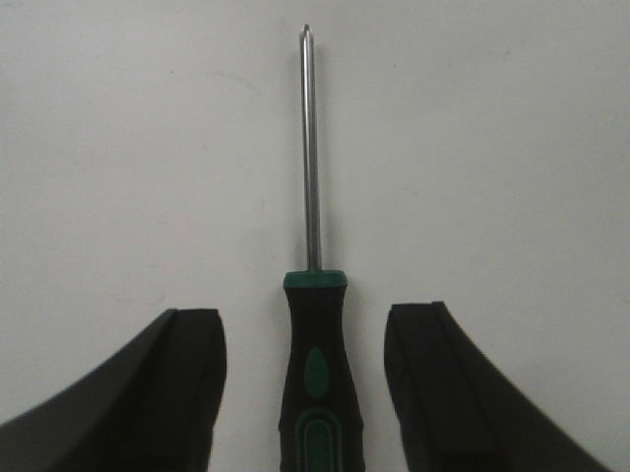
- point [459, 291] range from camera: 201 mm.
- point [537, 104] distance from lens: 202 mm.
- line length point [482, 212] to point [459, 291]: 34 mm.
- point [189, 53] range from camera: 215 mm.
